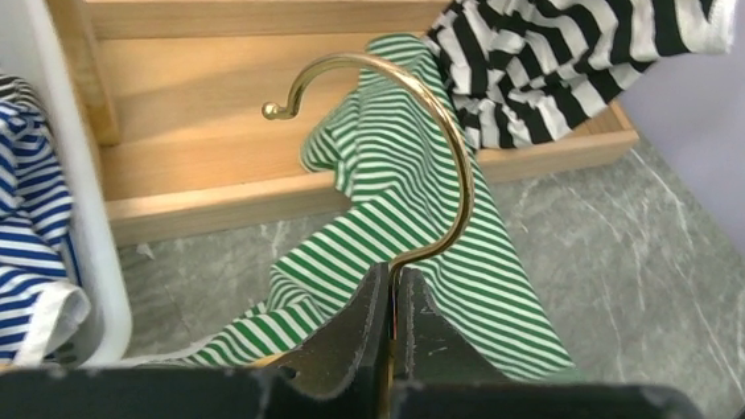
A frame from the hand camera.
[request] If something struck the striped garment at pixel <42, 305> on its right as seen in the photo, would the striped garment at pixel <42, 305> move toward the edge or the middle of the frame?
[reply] the edge
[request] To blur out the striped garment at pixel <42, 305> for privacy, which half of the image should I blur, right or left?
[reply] left
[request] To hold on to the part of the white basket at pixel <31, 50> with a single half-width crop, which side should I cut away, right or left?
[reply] right
